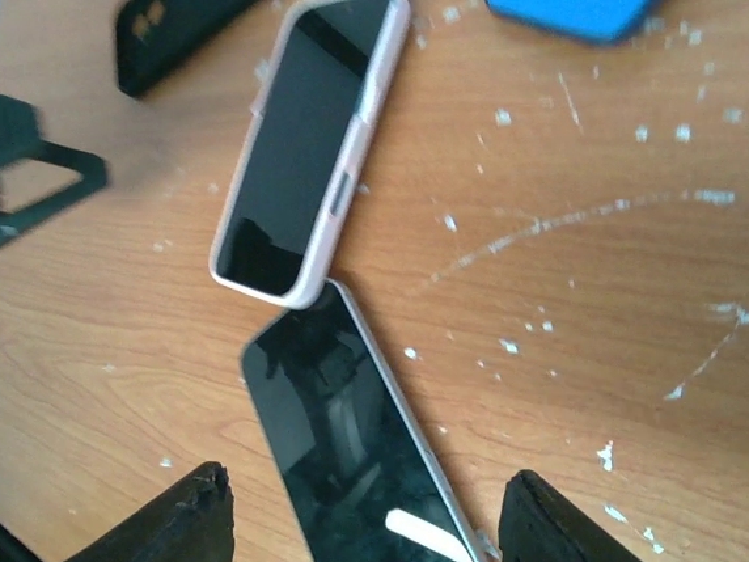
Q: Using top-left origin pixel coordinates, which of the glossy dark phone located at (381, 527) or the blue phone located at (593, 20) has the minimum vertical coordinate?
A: the blue phone
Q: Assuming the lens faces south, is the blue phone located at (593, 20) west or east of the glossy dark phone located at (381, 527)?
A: west
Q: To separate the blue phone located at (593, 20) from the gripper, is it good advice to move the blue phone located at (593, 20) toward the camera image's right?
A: yes
